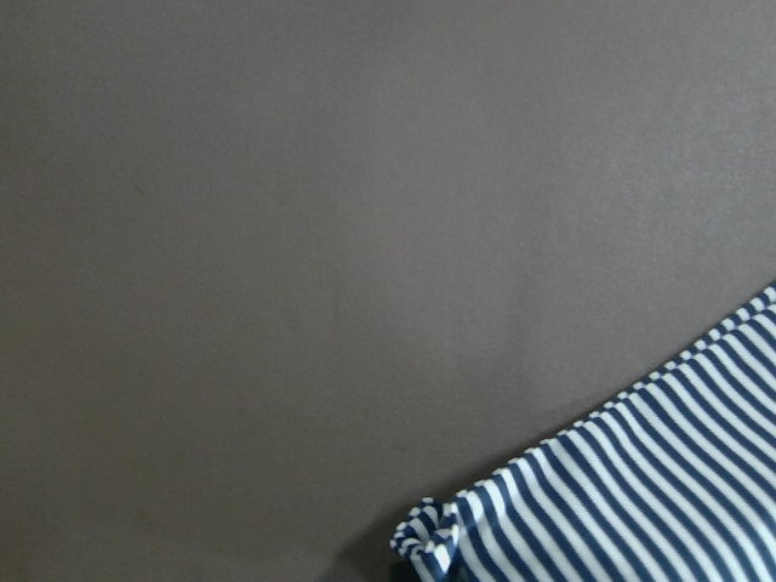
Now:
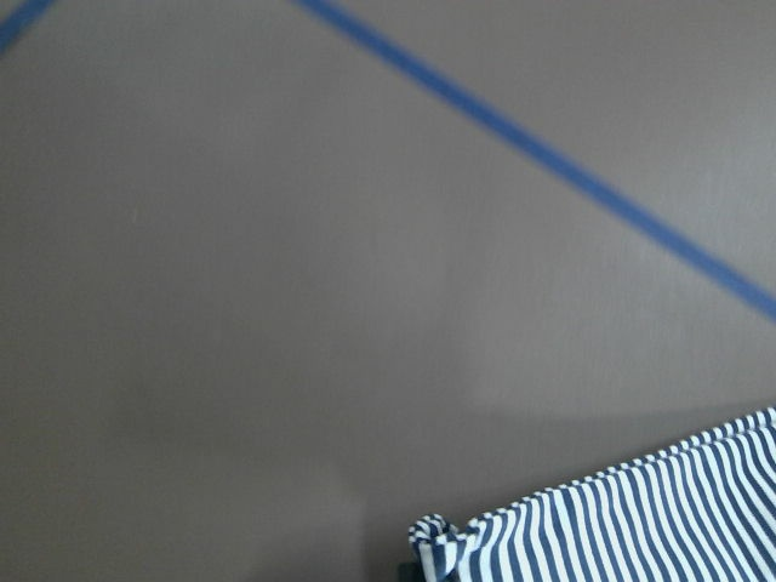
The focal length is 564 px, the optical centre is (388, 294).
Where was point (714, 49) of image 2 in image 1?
out of view
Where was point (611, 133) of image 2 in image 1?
out of view
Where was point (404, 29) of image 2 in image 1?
out of view
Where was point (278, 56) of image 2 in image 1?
out of view
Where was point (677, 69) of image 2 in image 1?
out of view
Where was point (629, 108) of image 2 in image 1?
out of view
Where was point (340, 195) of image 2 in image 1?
out of view
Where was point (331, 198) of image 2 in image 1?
out of view
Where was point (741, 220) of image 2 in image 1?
out of view
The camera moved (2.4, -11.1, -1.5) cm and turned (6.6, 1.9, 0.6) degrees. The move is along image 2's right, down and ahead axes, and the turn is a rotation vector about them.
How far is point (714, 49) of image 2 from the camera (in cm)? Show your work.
Match in image 1: out of view, so can't triangulate
Estimated depth ≈ 27.5 cm
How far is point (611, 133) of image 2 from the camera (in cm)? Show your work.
Match in image 1: out of view, so can't triangulate
Estimated depth ≈ 25.7 cm
